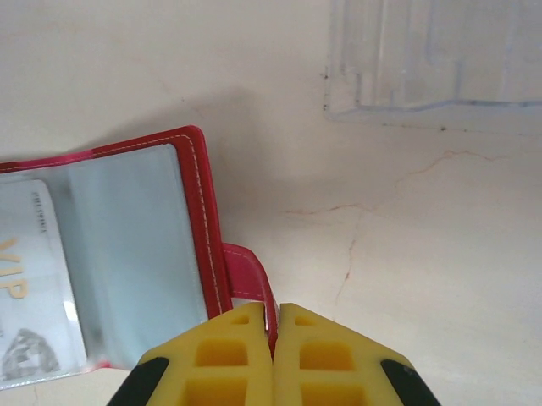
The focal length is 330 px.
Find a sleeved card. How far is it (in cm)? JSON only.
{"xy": [30, 280], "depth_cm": 14.0}
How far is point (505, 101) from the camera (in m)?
0.157
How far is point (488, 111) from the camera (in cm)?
15.7
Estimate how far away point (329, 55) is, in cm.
15.1
